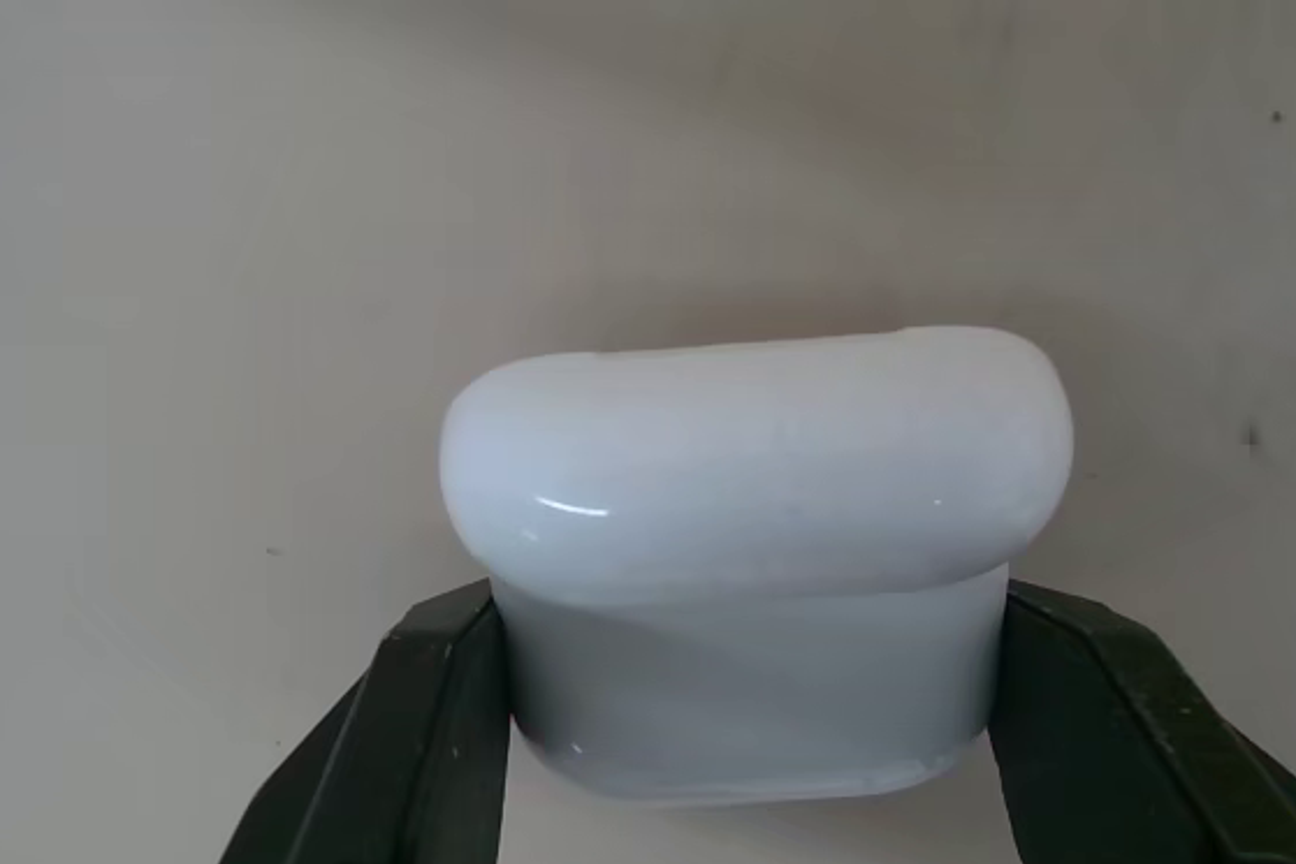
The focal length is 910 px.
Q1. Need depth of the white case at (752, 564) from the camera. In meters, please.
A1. About 0.075 meters

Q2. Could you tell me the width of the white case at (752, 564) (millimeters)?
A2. About 47 millimeters

